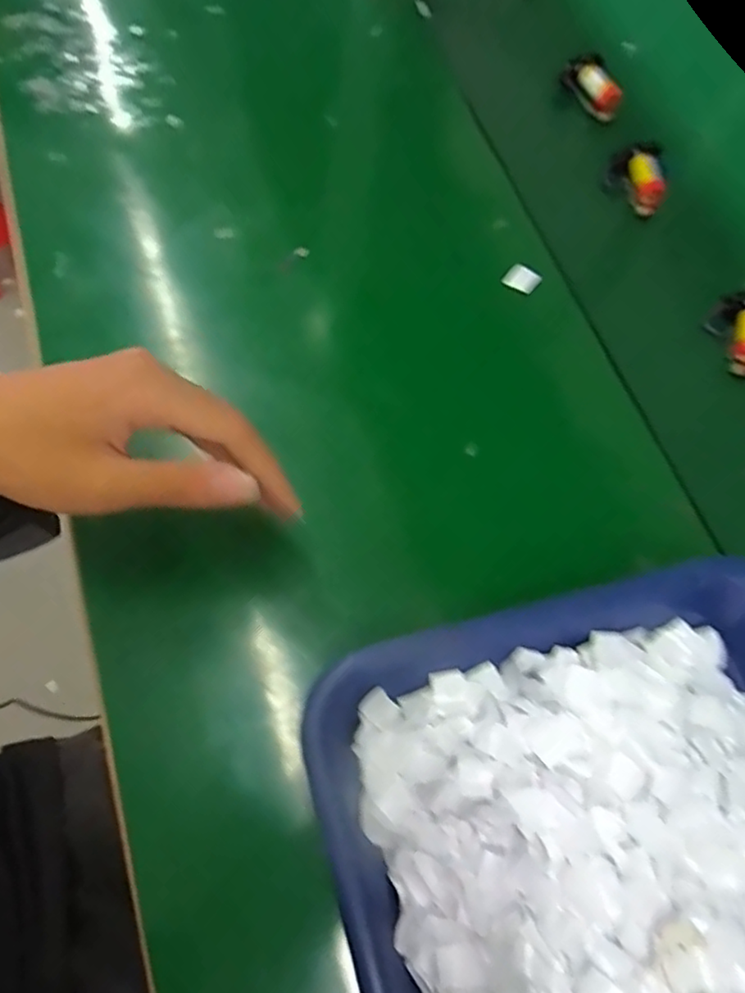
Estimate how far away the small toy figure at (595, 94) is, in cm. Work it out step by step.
Endpoints: (568, 62), (616, 115)
True span: about 5.3 cm
Span in pixels = sqrt((616 - 568)^2 + (115 - 62)^2) = 72 px
Focal length: about 610 px
Distance from the camera = focal length * true span / span in pixels = 610 * 5.3 / 72 = 44.9 cm
